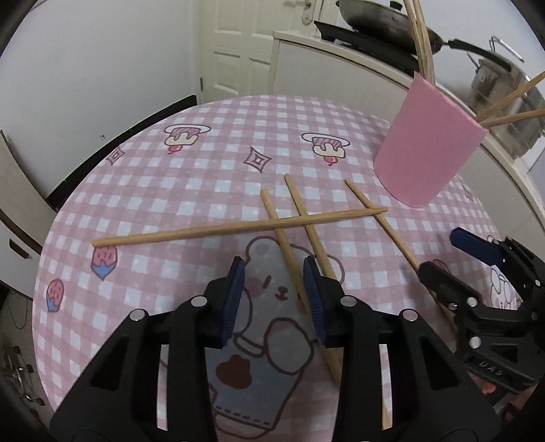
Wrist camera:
Is the white door located at (241,47) at a shallower depth than the pink checked tablecloth located at (190,191)?
1: Yes 2: No
2

Q: distance between the white door located at (241,47) and the spot at pixel (258,87)?
1: 16.3cm 2: 27.3cm
2

depth of the crosswise chopstick located at (237,226)
1: 14.1cm 2: 20.8cm
1

Give the depth of the pink cup located at (427,149) relative to the camera.
1: 24.0cm 2: 81.1cm 3: 13.1cm 4: 44.2cm
3

Give the depth of the spot at pixel (367,260) relative to the camera.
1: 8.6cm 2: 3.3cm 3: 5.3cm 4: 13.9cm
4

From where this photo was taken, how far away is the spot at pixel (289,249)?
1: 64.8cm 2: 13.7cm 3: 29.8cm
2

What distance is the spot at pixel (337,329) from the camera at?
1: 3.3cm 2: 6.3cm
2

